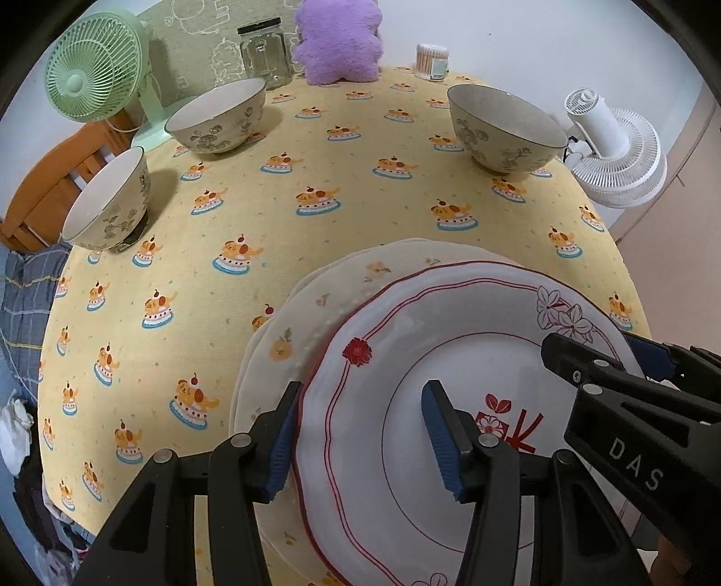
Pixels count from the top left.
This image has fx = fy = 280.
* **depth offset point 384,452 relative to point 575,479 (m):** 0.06
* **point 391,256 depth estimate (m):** 0.15
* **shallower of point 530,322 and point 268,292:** point 530,322
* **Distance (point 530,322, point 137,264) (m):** 0.33
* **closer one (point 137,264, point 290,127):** point 137,264
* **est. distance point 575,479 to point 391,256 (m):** 0.13
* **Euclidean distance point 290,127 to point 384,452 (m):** 0.35
